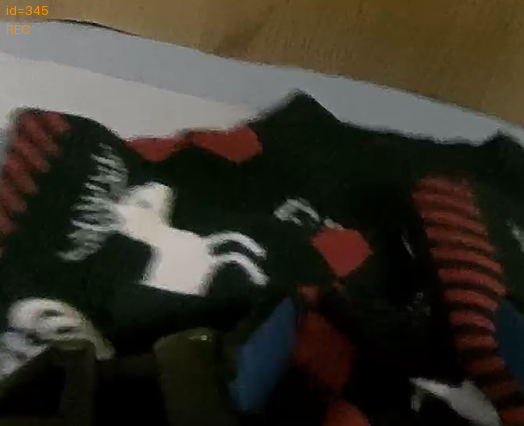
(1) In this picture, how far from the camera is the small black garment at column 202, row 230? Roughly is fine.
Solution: 204 millimetres
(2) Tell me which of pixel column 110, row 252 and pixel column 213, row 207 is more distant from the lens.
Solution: Pixel column 213, row 207
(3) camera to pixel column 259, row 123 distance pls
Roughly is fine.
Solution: 251 millimetres
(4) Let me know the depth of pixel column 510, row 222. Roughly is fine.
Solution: 186 millimetres
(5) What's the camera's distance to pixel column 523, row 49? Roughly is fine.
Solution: 317 millimetres
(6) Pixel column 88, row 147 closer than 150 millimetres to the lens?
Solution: Nope
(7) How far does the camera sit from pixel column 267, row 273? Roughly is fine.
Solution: 198 millimetres
